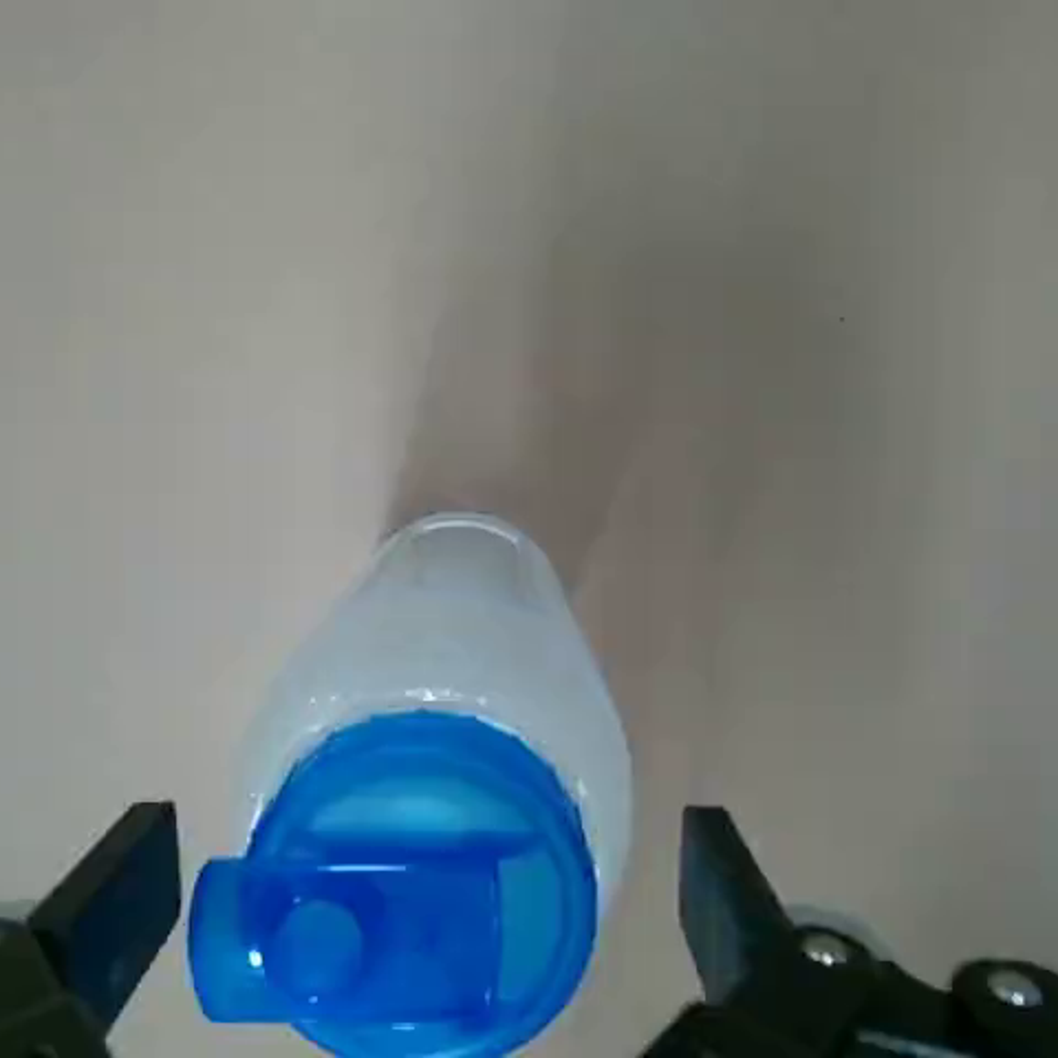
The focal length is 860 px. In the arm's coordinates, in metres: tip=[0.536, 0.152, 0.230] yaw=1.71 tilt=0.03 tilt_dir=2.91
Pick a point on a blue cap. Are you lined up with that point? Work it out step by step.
Blue cap: pixel (400, 913)
Where the gripper would land: (434, 818)
Error right in the picture ~ -0.005 m
Error up in the picture ~ -0.009 m
Picture right, in the arm's axes = (cos(yaw), sin(yaw)) = (cos(1.71), sin(1.71)) = (-0.139, 0.990)
Picture up, in the arm's axes = (-sin(yaw), cos(yaw)) = (-0.990, -0.139)
Move = error right * picture right + error up * picture up = -0.005 * (-0.139, 0.990) + (-0.009) * (-0.990, -0.139) = (0.010, -0.004) m
New position = tip + move = (0.536, 0.152) + (0.010, -0.004) = (0.546, 0.148) m
Length of the move = sqrt(0.010**2 + (-0.004)**2) = 0.011 m
Lined up (within 0.02 m)? 0.011 < 0.02, so yes
